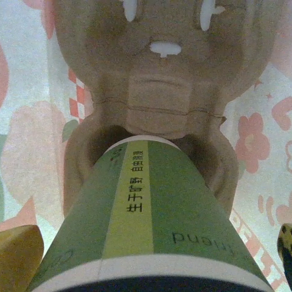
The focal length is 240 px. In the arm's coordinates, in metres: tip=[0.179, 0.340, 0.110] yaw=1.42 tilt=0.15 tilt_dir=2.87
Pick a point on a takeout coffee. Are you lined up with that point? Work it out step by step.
Takeout coffee: at (159, 219)
Going straight down, the gripper lands at: (156, 153)
Gap right in the picture ≈ 0.000 m
Gap up in the picture ≈ 0.023 m (measured in the arm's xy plane; from this camera angle, the point appears below the landing spot)
Picture right, in the arm's axes = (cos(yaw), sin(yaw)) = (cos(1.42), sin(1.42)) = (0.150, 0.989)
Picture up, in the arm's axes = (-sin(yaw), cos(yaw)) = (-0.989, 0.150)
Move = gap right × picture right + gap up × picture up = 0.000 × (0.150, 0.989) + 0.023 × (-0.989, 0.150) = (-0.023, 0.003) m
New position = tip + move = (0.179, 0.340) + (-0.023, 0.003) = (0.156, 0.343) m
Distance to move = √((-0.023)² + 0.003²) = 0.023 m
Lined up (within 0.02 m)? 0.023 ≥ 0.02, so no
